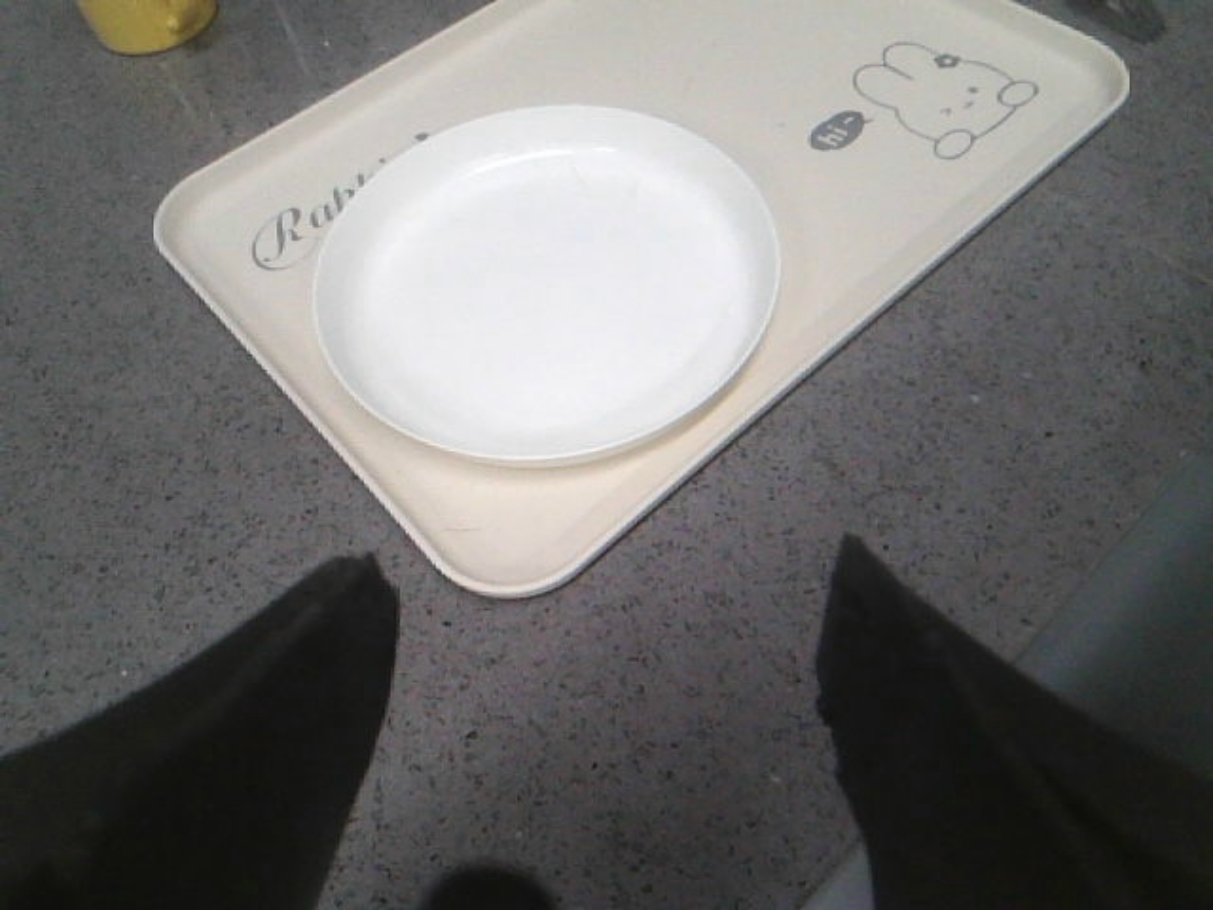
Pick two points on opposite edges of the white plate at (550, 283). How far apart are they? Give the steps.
Physical span ≈ 18.1 cm
Edges: (315, 285), (778, 285)
Span in pixels = 778 - 315 = 463 px
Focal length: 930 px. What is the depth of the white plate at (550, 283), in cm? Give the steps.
Depth = focal length * physical span / span in pixels = 930 * 18.1 / 463 = 36.4 cm
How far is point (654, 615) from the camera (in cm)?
30.4
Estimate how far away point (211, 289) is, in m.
0.394
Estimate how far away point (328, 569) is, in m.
0.106
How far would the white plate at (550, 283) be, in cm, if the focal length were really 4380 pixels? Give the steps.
Depth = focal length * physical span / span in pixels = 4380 * 18.1 / 463 = 171.2 cm
